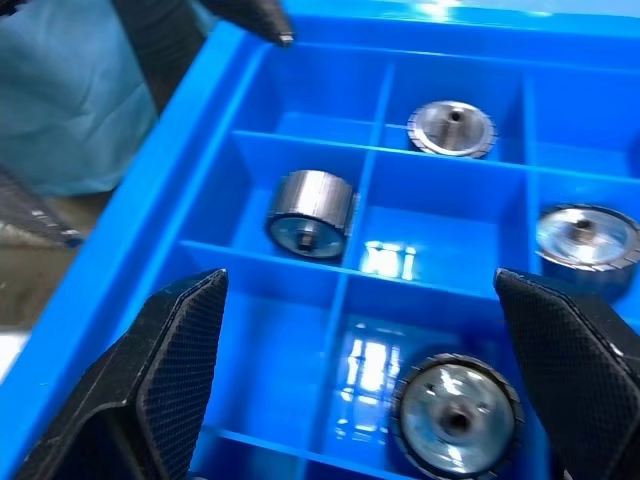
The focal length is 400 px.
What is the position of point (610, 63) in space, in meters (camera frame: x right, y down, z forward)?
(0.110, -0.066, 0.146)

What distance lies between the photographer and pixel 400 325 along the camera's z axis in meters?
0.140

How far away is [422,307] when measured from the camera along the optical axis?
0.125 m

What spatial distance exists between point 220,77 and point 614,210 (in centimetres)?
15.1

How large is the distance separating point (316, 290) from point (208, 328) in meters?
0.053

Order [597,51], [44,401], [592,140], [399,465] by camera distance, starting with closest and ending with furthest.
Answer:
[44,401] → [399,465] → [597,51] → [592,140]

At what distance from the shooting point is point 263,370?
13.7 centimetres

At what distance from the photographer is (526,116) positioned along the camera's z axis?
0.149 meters

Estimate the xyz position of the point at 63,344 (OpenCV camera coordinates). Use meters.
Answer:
(-0.067, 0.028, 0.104)

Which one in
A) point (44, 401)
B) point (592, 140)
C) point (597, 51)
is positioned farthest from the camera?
point (592, 140)

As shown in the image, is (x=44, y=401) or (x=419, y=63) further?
(x=419, y=63)

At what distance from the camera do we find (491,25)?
146 millimetres

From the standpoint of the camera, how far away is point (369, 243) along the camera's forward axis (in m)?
0.161

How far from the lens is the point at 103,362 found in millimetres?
63

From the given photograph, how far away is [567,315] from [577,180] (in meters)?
0.080

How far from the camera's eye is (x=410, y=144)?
0.166 meters

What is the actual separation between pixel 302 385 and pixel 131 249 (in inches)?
2.82

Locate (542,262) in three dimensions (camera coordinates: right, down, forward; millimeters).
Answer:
(75, 7, 130)

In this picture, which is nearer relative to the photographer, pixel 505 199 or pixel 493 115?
pixel 505 199

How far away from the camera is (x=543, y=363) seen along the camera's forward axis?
0.079 metres

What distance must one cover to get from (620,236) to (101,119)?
41.6 cm

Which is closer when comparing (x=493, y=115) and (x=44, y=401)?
(x=44, y=401)

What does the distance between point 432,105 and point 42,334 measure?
0.523 feet
